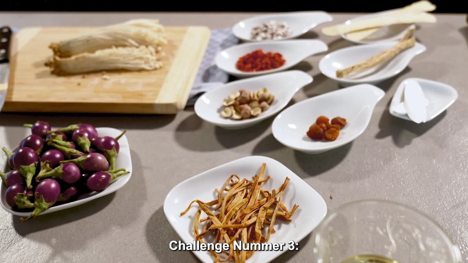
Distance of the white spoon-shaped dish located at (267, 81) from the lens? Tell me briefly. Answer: It's 33.6 inches away.
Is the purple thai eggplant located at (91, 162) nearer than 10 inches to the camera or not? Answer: No
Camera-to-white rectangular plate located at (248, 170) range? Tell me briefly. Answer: Depth: 27.6 inches.
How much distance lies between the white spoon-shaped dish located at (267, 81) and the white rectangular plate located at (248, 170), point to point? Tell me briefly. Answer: Around 7.8 inches.
